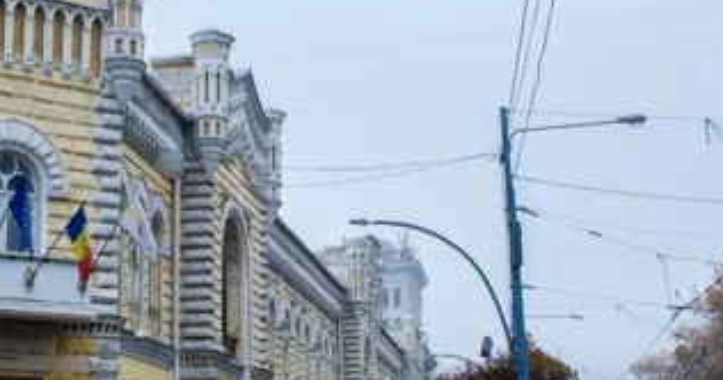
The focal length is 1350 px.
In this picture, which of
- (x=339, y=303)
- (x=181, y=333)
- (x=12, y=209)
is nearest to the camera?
(x=12, y=209)

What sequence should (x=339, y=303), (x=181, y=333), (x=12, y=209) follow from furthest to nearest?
(x=339, y=303)
(x=181, y=333)
(x=12, y=209)

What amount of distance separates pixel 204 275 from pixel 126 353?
5106mm

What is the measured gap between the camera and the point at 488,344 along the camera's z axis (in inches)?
1315

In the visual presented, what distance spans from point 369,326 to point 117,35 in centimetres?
4327

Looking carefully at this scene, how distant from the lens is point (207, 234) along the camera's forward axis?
33.6m

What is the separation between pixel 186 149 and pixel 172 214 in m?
1.68

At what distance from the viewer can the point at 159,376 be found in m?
31.0

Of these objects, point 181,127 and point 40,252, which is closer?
point 40,252

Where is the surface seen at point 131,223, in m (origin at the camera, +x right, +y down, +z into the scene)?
(-4.68, 0.68, 27.44)

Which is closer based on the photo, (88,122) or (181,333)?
(88,122)

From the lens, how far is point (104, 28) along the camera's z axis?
2774 centimetres

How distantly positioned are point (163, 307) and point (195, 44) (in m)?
6.82

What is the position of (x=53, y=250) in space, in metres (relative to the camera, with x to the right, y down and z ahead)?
(-5.96, 1.18, 26.08)

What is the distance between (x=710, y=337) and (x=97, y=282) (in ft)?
200

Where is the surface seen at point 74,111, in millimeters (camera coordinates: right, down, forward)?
(-5817, -1591, 27125)

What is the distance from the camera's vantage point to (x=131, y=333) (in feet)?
93.3

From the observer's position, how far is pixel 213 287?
110 ft

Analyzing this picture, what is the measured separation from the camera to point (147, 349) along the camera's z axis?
29743mm

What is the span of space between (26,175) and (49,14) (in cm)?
333

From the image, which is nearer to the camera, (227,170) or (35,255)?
(35,255)

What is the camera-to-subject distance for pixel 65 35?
1076 inches

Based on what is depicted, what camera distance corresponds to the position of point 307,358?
2086 inches
